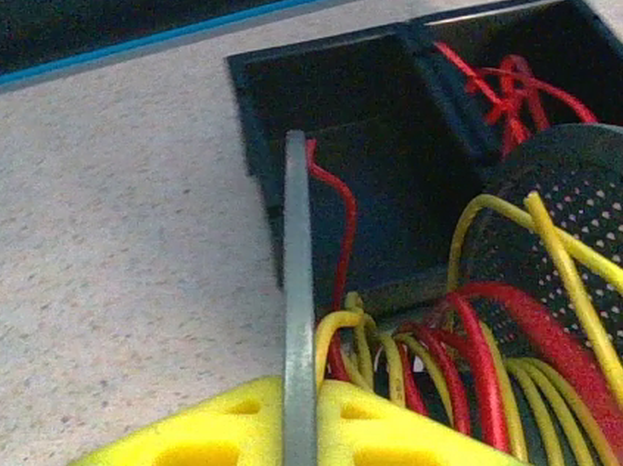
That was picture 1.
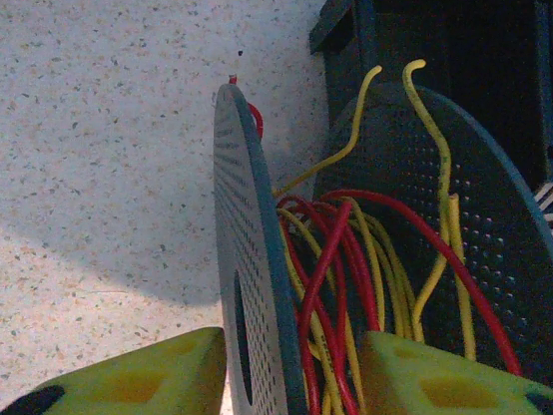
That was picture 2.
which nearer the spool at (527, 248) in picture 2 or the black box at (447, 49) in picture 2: The spool.
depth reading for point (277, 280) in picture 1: 35 centimetres.
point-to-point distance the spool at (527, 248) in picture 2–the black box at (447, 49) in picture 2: 24 centimetres.
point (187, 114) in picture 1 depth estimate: 43 centimetres.
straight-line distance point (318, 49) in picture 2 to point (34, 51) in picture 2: 17 centimetres.
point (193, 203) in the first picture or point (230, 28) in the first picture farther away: Point (230, 28) in the first picture.
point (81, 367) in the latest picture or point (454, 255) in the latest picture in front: Point (454, 255) in the latest picture.
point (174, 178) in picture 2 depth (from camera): 25 centimetres.
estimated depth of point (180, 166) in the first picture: 41 centimetres.
